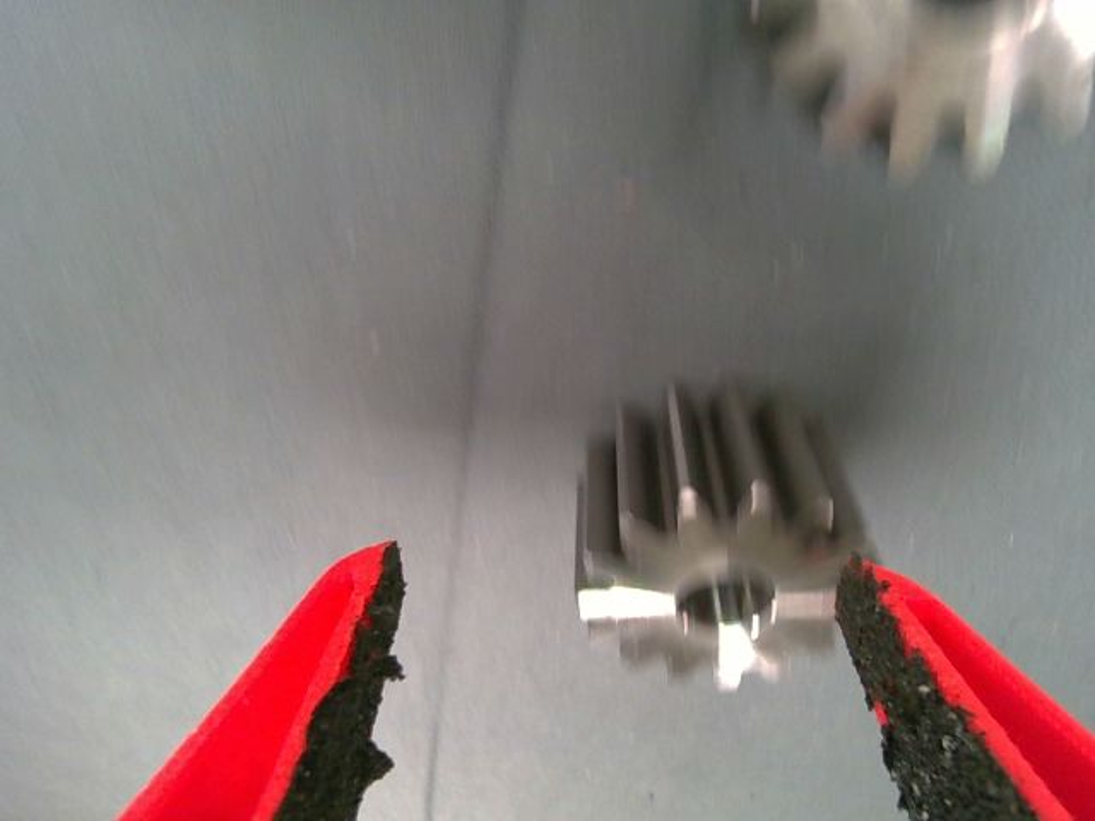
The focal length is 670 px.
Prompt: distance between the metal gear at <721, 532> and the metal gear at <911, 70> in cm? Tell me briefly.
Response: approx 7.0 centimeters

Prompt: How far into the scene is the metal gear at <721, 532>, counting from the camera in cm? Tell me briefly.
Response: Approximately 10.4 centimeters.

